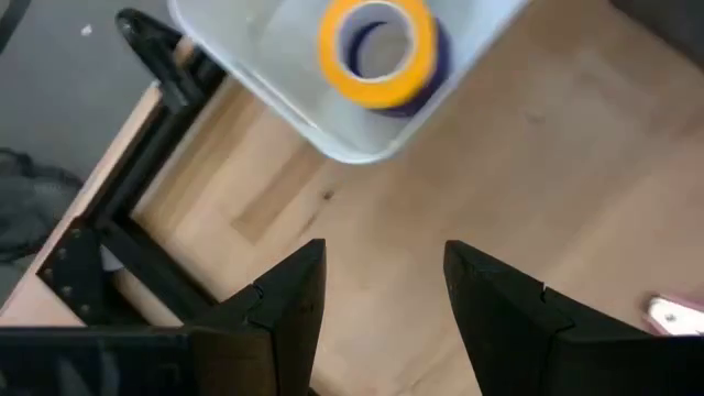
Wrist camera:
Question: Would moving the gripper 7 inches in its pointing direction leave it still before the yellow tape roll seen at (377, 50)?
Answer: No.

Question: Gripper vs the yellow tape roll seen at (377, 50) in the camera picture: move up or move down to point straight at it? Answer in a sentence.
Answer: From the wrist cam's viewpoint, getting the tool on the yellow tape roll seen at (377, 50) means going up.

